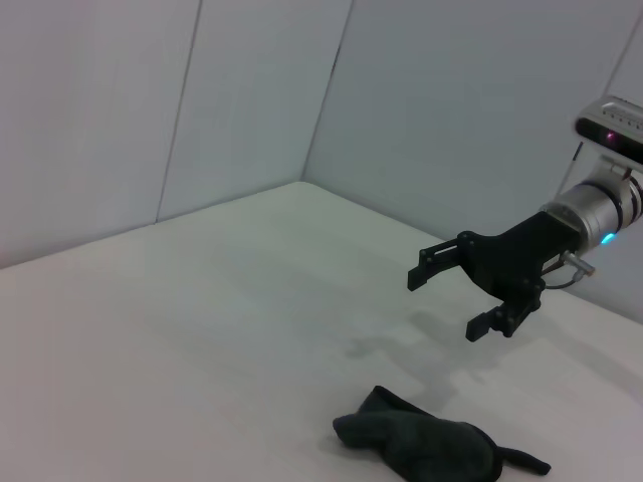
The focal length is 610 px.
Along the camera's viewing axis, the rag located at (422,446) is 0.45 m out.
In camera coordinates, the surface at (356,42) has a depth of 0.95 m.
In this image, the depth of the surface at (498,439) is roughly 0.53 m.
